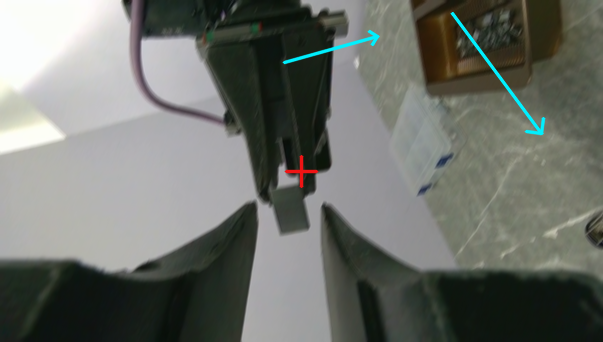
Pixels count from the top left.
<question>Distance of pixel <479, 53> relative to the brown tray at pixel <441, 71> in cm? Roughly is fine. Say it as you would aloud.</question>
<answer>Seven centimetres</answer>
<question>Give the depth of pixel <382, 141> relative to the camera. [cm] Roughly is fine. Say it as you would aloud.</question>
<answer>Eighty centimetres</answer>
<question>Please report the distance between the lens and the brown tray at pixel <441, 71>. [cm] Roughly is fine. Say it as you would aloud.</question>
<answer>Forty-seven centimetres</answer>
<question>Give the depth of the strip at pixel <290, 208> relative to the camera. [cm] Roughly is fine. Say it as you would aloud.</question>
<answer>Twelve centimetres</answer>
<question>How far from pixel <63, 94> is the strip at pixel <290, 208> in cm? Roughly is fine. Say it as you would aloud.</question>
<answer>Ninety-one centimetres</answer>
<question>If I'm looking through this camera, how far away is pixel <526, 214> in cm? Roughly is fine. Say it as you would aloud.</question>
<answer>Forty-one centimetres</answer>
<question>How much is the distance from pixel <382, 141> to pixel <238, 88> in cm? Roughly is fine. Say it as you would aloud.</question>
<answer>Seventy centimetres</answer>
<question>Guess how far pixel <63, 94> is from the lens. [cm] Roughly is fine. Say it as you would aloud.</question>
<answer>Seventy-seven centimetres</answer>
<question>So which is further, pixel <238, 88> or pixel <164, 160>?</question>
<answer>Pixel <164, 160></answer>
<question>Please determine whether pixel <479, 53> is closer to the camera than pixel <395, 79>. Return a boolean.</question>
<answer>True</answer>
